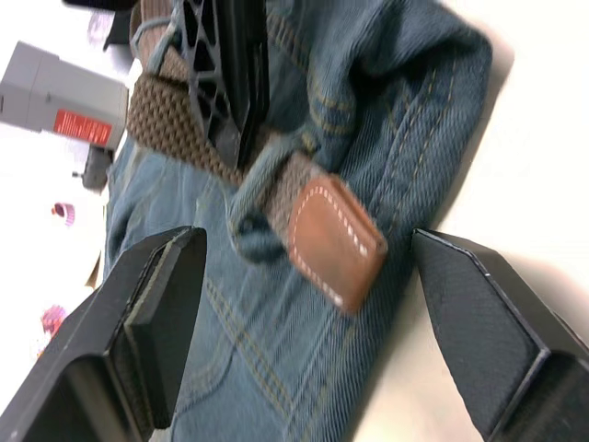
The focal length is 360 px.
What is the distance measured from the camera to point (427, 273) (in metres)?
0.09

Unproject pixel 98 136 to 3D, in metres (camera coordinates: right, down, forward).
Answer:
(-0.327, -0.138, 0.601)

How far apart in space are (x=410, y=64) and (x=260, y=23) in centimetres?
5.5

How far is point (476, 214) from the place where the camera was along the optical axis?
98 mm

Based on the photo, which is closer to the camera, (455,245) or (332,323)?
(455,245)

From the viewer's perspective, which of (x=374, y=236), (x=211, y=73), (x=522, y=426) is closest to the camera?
(x=522, y=426)

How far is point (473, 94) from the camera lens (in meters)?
0.10

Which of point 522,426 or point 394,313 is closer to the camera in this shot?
point 522,426

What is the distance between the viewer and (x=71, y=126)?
57.9cm

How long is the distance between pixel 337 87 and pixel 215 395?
0.472 ft

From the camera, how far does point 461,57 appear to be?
3.81 inches

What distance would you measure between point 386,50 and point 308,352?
0.10 metres

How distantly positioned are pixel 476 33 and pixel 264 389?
13.4 centimetres

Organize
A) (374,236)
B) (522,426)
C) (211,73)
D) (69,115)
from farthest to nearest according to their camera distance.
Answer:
(69,115) → (211,73) → (374,236) → (522,426)

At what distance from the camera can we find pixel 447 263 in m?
0.08

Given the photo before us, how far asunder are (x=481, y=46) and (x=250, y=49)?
73 mm

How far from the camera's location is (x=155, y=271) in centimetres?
6.8

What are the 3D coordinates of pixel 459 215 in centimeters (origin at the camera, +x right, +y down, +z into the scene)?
(4.7, -0.1, 10.2)

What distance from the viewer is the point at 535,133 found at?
0.09 m

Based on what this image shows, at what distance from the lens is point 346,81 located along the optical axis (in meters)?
0.11

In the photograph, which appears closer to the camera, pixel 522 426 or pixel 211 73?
pixel 522 426

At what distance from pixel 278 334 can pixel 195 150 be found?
0.289 ft

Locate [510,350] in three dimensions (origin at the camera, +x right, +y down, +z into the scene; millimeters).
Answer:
(37, 23, 61)
